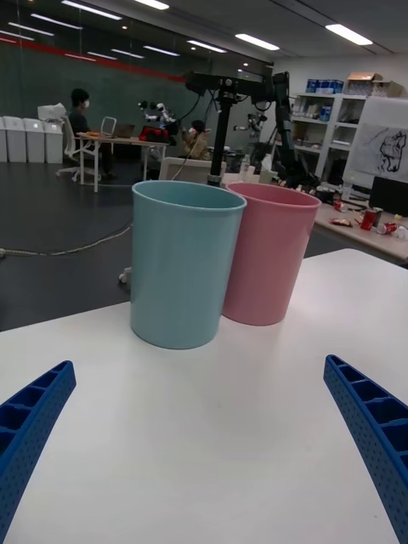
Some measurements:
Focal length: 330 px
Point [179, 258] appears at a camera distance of 0.437m.
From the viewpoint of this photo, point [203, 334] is 0.513m away.
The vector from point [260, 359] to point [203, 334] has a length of 0.095m.
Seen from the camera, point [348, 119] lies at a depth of 6.648m.
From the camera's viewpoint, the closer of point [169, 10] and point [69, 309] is point [69, 309].
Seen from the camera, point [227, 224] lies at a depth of 0.435m.
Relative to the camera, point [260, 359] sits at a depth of 0.509m.
